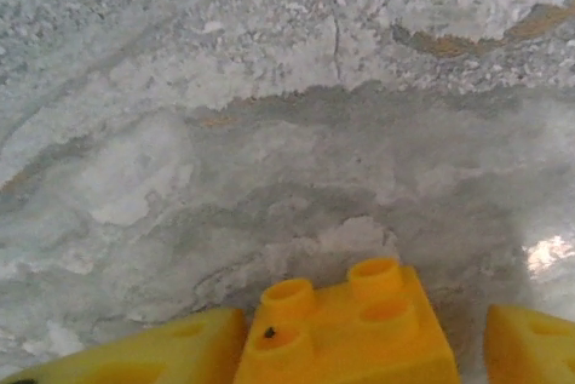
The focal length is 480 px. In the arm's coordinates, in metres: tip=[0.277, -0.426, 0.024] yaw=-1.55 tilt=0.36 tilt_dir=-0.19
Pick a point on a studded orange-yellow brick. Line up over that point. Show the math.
Studded orange-yellow brick: pixel (340, 378)
Going straight down, the gripper lands at: (363, 333)
Offset right in the image ≈ -0.005 m
Offset up in the image ≈ 0.008 m, ignoring height (the point only appears below the landing spot because of the viewpoint)
Image right, in the arm's axes = (cos(yaw), sin(yaw)) = (cos(-1.55), sin(-1.55)) = (0.021, -1.000)
Image up, in the arm's axes = (-sin(yaw), cos(yaw)) = (1.000, 0.021)
Move = offset right × image right + offset up × image up = -0.005 × (0.021, -1.000) + 0.008 × (1.000, 0.021) = (0.008, 0.005) m
New position = tip + move = (0.277, -0.426) + (0.008, 0.005) = (0.285, -0.421) m
Length of the move = √(0.008² + 0.005²) = 0.009 m
Lined up to begin with (within 0.02 m)? 0.009 < 0.02, so yes
